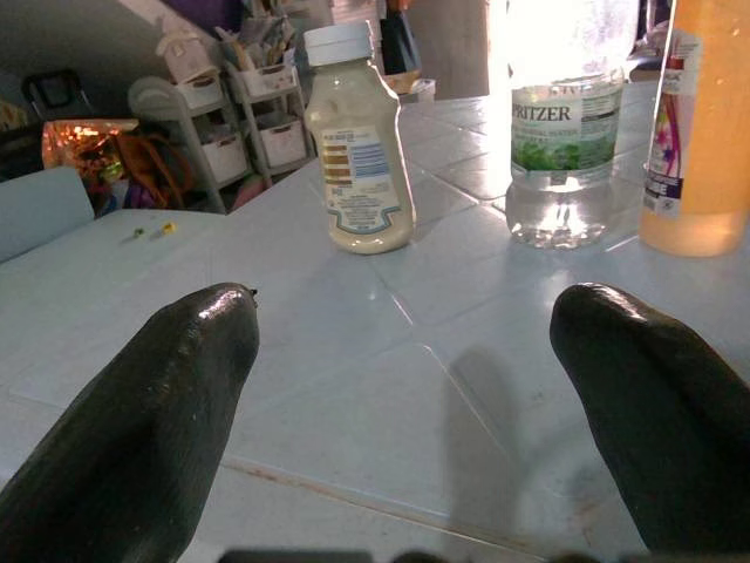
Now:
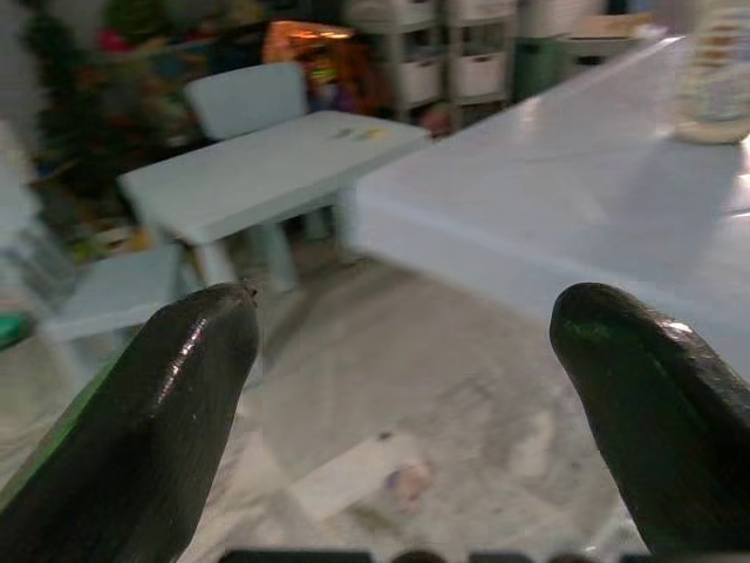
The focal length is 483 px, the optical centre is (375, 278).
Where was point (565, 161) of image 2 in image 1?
[264, 281]
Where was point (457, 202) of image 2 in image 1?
hidden
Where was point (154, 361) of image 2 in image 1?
on the gripper
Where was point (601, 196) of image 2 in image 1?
[285, 330]
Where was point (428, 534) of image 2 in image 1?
out of view
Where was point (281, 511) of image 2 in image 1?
out of view
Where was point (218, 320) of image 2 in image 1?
on the gripper
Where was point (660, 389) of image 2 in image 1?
on the gripper
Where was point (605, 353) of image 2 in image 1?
on the gripper
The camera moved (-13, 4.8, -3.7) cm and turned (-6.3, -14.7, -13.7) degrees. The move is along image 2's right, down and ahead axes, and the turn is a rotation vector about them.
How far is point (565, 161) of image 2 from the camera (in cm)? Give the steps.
In image 1: (264, 281)
Lens distortion: small
Without the rotation = (264, 281) rotated by (6.3, 14.7, 13.7) degrees = (397, 217)
Shift in x = 397 − 565 = -168 px
Pixels from centre = 397 − 375 = 22 px
Depth = (focal length × move right − pixels from centre × move ahead) ÷ shift = (483 × (-13) − 22 × (-3.7)) ÷ (-168) = (-6279 − (-81.4)) ÷ (-168) = -6197.6 ÷ (-168) = 36.9 cm
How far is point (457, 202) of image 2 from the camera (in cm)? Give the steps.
In image 1: hidden, so can't triangulate
Estimated depth ≈ 32.6 cm
